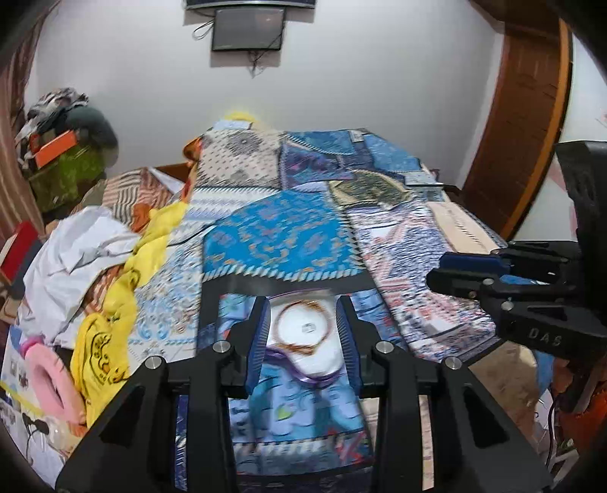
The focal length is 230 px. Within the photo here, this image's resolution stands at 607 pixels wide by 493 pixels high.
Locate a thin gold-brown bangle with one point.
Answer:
(303, 325)

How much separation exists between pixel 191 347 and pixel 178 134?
1469 millimetres

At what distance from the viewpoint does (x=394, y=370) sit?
6.6cm

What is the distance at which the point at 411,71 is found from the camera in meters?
1.204

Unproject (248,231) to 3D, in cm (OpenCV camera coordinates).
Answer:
(-8.1, -1.9, 32.9)

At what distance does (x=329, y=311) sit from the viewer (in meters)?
0.236

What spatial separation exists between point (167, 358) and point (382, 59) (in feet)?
5.869

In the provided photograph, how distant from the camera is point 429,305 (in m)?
0.231

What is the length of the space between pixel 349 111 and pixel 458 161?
1.310 metres

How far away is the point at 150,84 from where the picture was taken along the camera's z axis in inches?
36.78

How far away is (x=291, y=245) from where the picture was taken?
0.335m

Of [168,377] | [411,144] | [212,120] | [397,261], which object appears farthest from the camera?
[411,144]

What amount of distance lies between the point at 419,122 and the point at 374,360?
1.964 m

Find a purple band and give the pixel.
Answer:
(292,370)

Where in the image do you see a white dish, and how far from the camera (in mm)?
[316,354], 198 mm

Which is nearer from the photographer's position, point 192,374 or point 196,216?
point 192,374

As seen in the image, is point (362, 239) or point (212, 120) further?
point (212, 120)

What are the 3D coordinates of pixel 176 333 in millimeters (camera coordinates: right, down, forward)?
(-154, 107, 236)

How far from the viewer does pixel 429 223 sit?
34.2 cm

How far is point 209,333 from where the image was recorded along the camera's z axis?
22.1 centimetres
